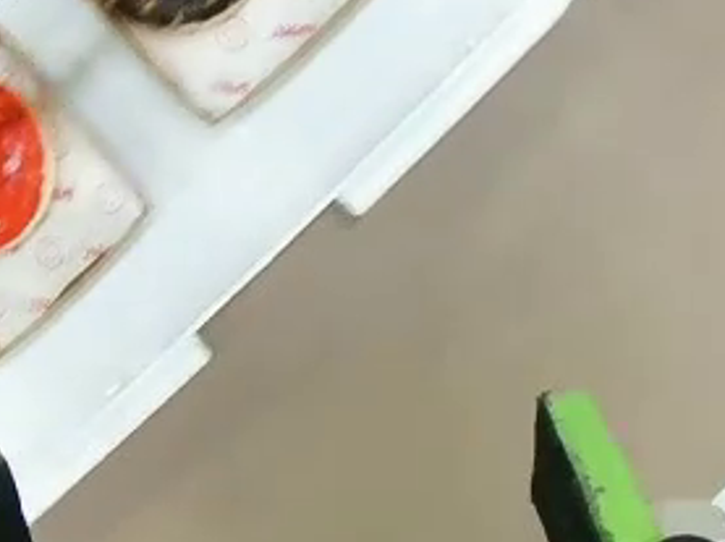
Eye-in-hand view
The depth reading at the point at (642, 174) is 0.476 metres.
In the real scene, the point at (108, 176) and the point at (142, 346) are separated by 0.091 metres, point to point.
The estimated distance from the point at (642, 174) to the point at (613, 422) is 0.128 metres.
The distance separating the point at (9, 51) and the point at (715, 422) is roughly 0.426 metres.
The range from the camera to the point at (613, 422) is 0.484 metres.
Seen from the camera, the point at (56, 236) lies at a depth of 0.481 metres.
